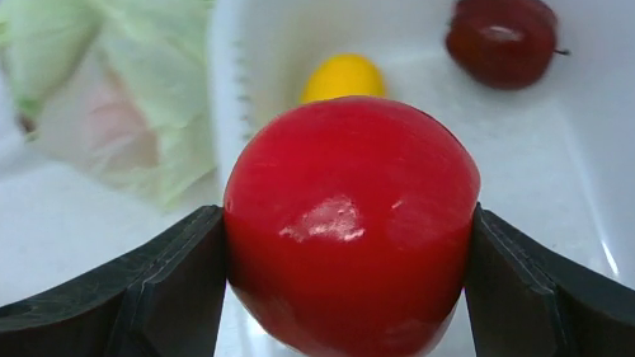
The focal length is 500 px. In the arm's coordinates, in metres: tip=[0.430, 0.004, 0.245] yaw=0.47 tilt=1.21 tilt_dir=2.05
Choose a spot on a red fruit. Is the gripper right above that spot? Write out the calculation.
Red fruit: at (351, 196)
Going straight down, the gripper lands at: (336, 212)
Gap right in the picture ≈ 0.005 m
Gap up in the picture ≈ -0.004 m
Picture right, in the arm's axes = (cos(yaw), sin(yaw)) = (cos(0.47), sin(0.47)) = (0.892, 0.453)
Picture up, in the arm's axes = (-sin(yaw), cos(yaw)) = (-0.453, 0.892)
Move = gap right × picture right + gap up × picture up = 0.005 × (0.892, 0.453) + (-0.004) × (-0.453, 0.892) = (0.006, -0.001) m
New position = tip + move = (0.430, 0.004) + (0.006, -0.001) = (0.436, 0.003) m
Length of the move = √(0.006² + (-0.001)²) = 0.006 m
Lined up (within 0.02 m)? 0.006 < 0.02, so yes
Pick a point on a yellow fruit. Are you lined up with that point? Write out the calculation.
Yellow fruit: at (347, 74)
Going straight down, the gripper lands at: (336, 212)
Gap right in the picture ≈ -0.002 m
Gap up in the picture ≈ 0.144 m
Picture right, in the arm's axes = (cos(yaw), sin(yaw)) = (cos(0.47), sin(0.47)) = (0.892, 0.453)
Picture up, in the arm's axes = (-sin(yaw), cos(yaw)) = (-0.453, 0.892)
Move = gap right × picture right + gap up × picture up = -0.002 × (0.892, 0.453) + 0.144 × (-0.453, 0.892) = (-0.067, 0.128) m
New position = tip + move = (0.430, 0.004) + (-0.067, 0.128) = (0.363, 0.132) m
Length of the move = √((-0.067)² + 0.128²) = 0.144 m
Lined up (within 0.02 m)? 0.144 ≥ 0.02, so no
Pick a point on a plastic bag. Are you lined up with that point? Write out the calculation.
Plastic bag: at (97, 36)
Going straight down, the gripper lands at: (336, 212)
Gap right in the picture ≈ -0.177 m
Gap up in the picture ≈ 0.159 m
Picture right, in the arm's axes = (cos(yaw), sin(yaw)) = (cos(0.47), sin(0.47)) = (0.892, 0.453)
Picture up, in the arm's axes = (-sin(yaw), cos(yaw)) = (-0.453, 0.892)
Move = gap right × picture right + gap up × picture up = -0.177 × (0.892, 0.453) + 0.159 × (-0.453, 0.892) = (-0.230, 0.062) m
New position = tip + move = (0.430, 0.004) + (-0.230, 0.062) = (0.200, 0.066) m
Length of the move = √((-0.230)² + 0.062²) = 0.238 m
Lined up (within 0.02 m)? 0.238 ≥ 0.02, so no
